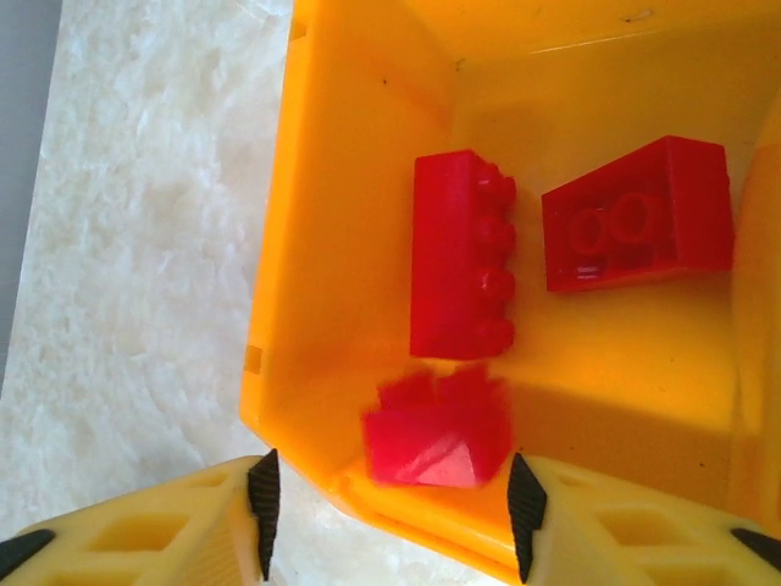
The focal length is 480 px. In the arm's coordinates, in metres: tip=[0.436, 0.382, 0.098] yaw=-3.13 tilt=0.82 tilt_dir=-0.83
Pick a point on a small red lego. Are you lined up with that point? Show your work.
Small red lego: pixel (647, 216)
Going straight down, the gripper lands at: (483, 447)
Gap right in the picture ≈ 0.041 m
Gap up in the picture ≈ 0.059 m
Picture right, in the arm's axes = (cos(yaw), sin(yaw)) = (cos(-3.13), sin(-3.13)) = (-1.000, -0.012)
Picture up, in the arm's axes = (-sin(yaw), cos(yaw)) = (0.012, -1.000)
Move = gap right × picture right + gap up × picture up = 0.041 × (-1.000, -0.012) + 0.059 × (0.012, -1.000) = (-0.040, -0.059) m
Target = tip + move = (0.436, 0.382) + (-0.040, -0.059) = (0.396, 0.323) m
Distance to move = √((-0.040)² + (-0.059)²) = 0.071 m
Lined up (within 0.02 m)? 0.071 ≥ 0.02, so no
